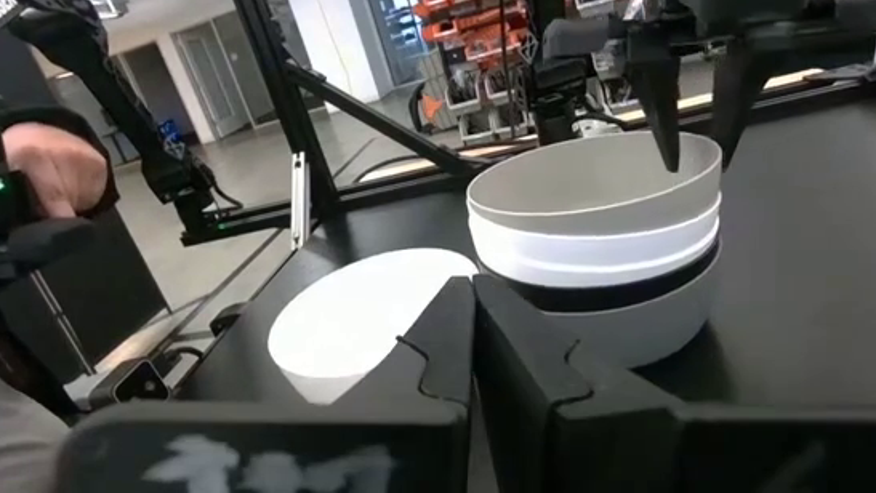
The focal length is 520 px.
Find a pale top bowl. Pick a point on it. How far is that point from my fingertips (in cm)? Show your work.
Where the fingertips would meet: pixel (468, 296), depth ≈ 10.9 cm
Pale top bowl: pixel (593, 181), depth ≈ 41.9 cm
Ahead = object depth - fingertip depth = 41.9 - 10.9 = 31.0 cm
Right of the fingertips ≈ 13.2 cm
Down from the fingertips ≈ -4.0 cm
Distance = √(ahead² + right² + down²) = √(31.0² + 13.2² + (-4.0)²) = 33.9 cm
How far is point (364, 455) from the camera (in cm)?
3.5
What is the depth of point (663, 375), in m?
0.332
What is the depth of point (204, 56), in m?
4.914
